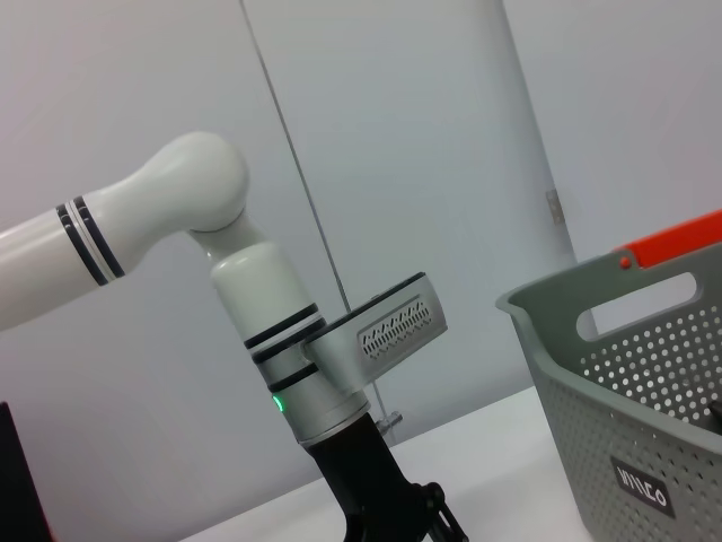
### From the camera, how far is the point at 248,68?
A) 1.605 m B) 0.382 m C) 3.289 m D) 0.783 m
D

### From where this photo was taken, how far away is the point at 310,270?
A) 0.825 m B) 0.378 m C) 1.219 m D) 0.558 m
A

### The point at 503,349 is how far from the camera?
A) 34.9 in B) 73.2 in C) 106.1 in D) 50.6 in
A

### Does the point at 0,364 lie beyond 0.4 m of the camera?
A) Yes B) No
A

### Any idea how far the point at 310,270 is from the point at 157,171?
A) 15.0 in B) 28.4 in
A

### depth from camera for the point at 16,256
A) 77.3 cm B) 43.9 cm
B

